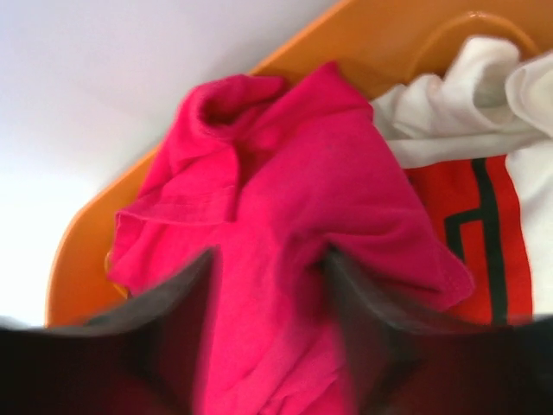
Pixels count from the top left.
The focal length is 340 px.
[request] Taking the pink shirt at pixel <285, 215> as the reference, how far behind it is point <219, 74> in depth (cm)? Digits only.
[reply] 5.7
[request] Estimate the camera's range to the white shirt at pixel <471, 100>. I need it in cm. Digits only.
[reply] 16.0
[request] Guess how far point <21, 177> is from the lens. I need it in cm. Digits only.
[reply] 25.1
[request] Is point <39, 272> nearer to the camera than point <433, 309>, or the other way round?
[reply] point <433, 309>
